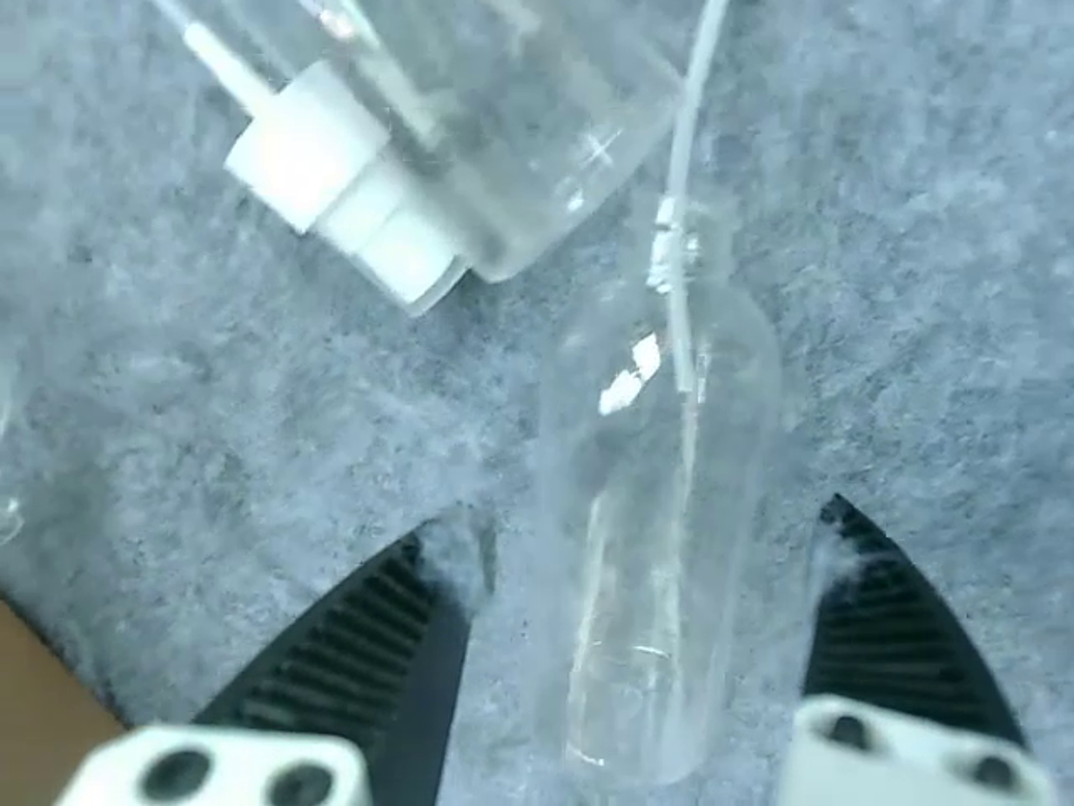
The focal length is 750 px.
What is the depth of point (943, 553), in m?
0.168
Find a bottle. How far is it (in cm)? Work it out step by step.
Pixel: (650, 465)
Opposite edges: (542, 498), (759, 498)
Span in pixels = 759 - 542 = 217 px
Actual span ~ 4.7 cm
Distance = focal length * actual span / span in pixels = 750 * 4.7 / 217 = 16.2 cm
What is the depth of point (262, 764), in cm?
7.3
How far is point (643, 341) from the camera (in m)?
0.151
